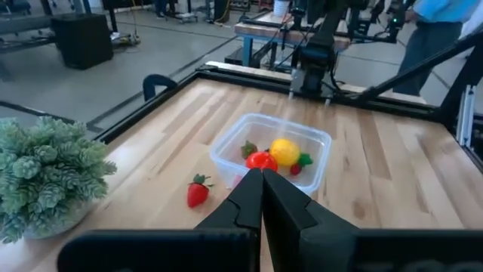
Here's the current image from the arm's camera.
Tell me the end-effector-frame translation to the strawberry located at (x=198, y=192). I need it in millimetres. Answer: The arm brings its fingertips to the strawberry located at (x=198, y=192) by translating the gripper 79 millimeters to the left, 144 millimeters down and 218 millimeters forward.
